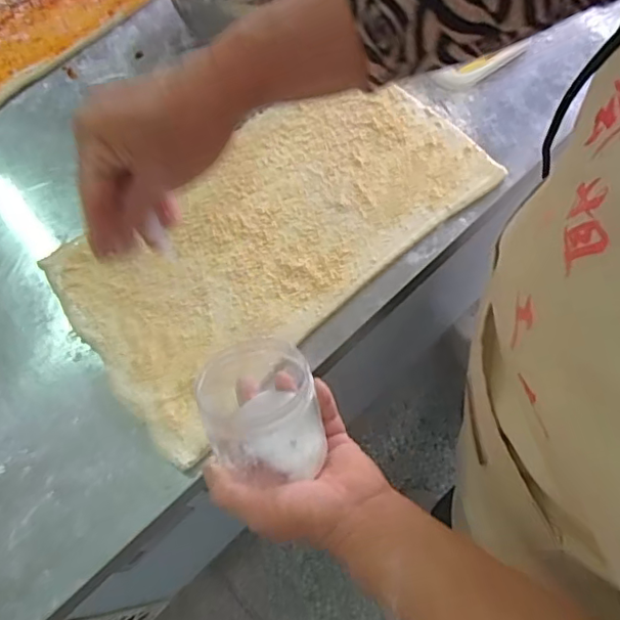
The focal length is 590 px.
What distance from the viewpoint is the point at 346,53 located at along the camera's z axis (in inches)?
13.09

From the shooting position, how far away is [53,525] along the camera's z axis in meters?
0.536

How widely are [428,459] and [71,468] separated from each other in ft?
2.917

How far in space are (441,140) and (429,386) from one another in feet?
2.489

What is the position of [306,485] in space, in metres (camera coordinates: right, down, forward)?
(-0.003, 0.123, 0.415)

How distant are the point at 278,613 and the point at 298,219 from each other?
90.4 centimetres

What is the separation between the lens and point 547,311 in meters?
0.244

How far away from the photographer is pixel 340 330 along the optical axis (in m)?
0.600

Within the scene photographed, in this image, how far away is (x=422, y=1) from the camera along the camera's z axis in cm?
31.2

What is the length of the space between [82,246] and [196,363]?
0.193 m

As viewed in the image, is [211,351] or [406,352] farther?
[406,352]

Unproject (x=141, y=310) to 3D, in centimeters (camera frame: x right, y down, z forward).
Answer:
(-17.2, 0.0, 60.2)

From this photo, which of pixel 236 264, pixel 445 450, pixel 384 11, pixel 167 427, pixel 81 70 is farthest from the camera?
pixel 445 450

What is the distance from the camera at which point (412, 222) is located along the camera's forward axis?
2.096ft

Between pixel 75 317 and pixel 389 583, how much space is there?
0.408m

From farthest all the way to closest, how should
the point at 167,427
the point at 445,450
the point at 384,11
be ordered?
the point at 445,450, the point at 167,427, the point at 384,11

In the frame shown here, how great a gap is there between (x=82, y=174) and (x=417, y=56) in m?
0.206

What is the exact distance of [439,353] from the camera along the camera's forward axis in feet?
4.413

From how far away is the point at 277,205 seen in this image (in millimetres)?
646

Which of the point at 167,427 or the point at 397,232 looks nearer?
the point at 167,427

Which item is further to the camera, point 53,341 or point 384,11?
point 53,341

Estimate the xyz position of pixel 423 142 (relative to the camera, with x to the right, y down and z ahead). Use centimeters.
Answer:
(13.0, -19.2, 67.5)

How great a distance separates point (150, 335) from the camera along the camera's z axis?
0.592m
